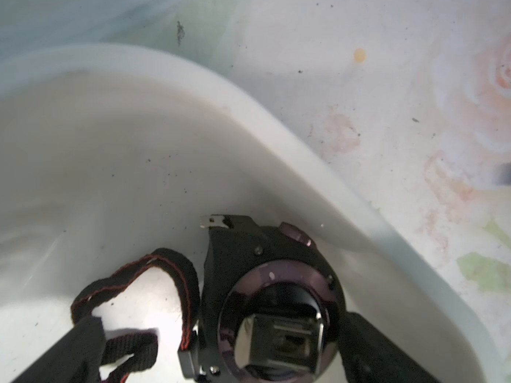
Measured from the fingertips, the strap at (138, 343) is 5 cm away.
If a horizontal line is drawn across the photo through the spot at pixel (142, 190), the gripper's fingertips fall below it.
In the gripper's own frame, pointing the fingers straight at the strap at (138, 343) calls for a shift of 4 cm left and 3 cm down.
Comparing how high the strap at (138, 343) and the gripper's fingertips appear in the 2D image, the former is lower.
